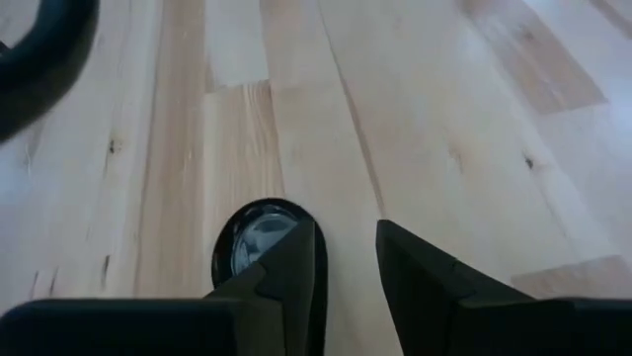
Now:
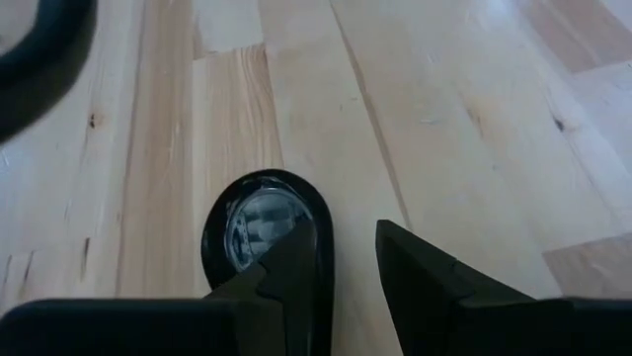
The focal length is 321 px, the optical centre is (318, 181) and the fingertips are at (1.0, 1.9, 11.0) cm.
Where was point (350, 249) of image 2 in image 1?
[342, 269]
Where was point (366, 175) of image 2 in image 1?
[357, 204]
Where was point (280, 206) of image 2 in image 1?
[281, 230]
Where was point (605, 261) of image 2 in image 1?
[566, 286]
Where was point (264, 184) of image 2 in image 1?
[266, 211]
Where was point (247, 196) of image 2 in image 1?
[251, 221]
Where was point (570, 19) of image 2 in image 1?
[541, 66]
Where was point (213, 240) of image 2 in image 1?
[222, 261]
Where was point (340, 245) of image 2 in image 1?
[332, 266]
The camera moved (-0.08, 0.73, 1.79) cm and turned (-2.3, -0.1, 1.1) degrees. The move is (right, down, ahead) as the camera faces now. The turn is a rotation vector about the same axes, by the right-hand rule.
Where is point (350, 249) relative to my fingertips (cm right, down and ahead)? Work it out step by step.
Same point in image 1: (342, 269)
Lens distortion: small
Without the rotation = (342, 269) rotated by (2.3, 0.1, -1.1) degrees = (344, 255)
Shift in x = 344 - 350 = -6 px, too small to triangulate
Depth ~ 12.6 cm
Right of the camera = (x - centre x) * depth / focal length = (350 - 318) * 12.6 / 321 = 1.3 cm
Down from the camera = (y - centre y) * depth / focal length = (249 - 181) * 12.6 / 321 = 2.7 cm
From the fingertips = (right, down, depth) - fingertips = (1.3, 2.7, 12.6) - (1.0, 1.9, 11.0) = (0.3, 0.8, 1.6) cm
Would closing now pinch that exact spot? maybe
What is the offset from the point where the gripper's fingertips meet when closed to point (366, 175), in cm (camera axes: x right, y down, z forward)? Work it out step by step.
Same point in image 1: (357, 204)
Lens distortion: small
Without the rotation = (357, 204) rotated by (2.3, 0.1, -1.1) degrees = (358, 190)
Shift in y = 190 - 175 = 15 px
Pixels from centre = 190 - 181 = 9 px
Depth = (focal length * move down - pixels from centre * move ahead) / shift = (321 * 0.73 - 9 * 1.79) / 15 = (234.33 - 16.11) / 15 = 218.22 / 15 = 14.5 cm
Right of the camera = (x - centre x) * depth / focal length = (366 - 318) * 14.5 / 321 = 2.2 cm
Down from the camera = (y - centre y) * depth / focal length = (175 - 181) * 14.5 / 321 = -0.3 cm
From the fingertips = (right, down, depth) - fingertips = (2.2, -0.3, 14.5) - (1.0, 1.9, 11.0) = (1.2, -2.2, 3.5) cm
Would closing now pinch that exact spot? no
